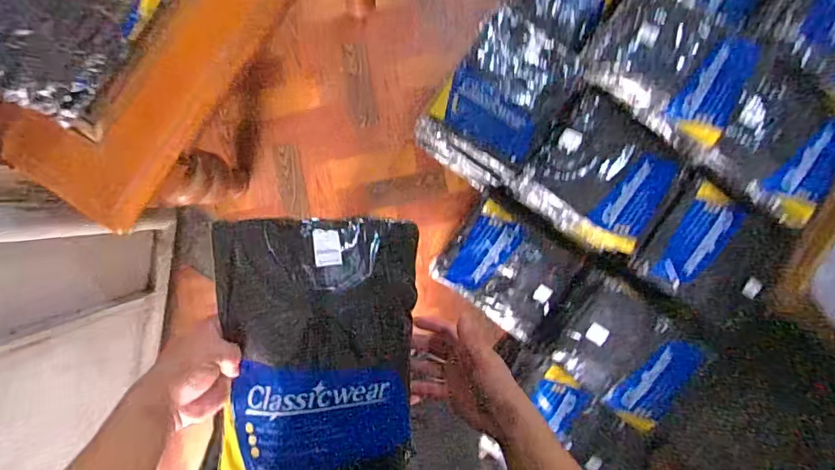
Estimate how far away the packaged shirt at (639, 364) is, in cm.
104.2
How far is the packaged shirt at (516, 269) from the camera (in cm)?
114.6
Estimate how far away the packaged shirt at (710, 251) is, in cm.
105.1
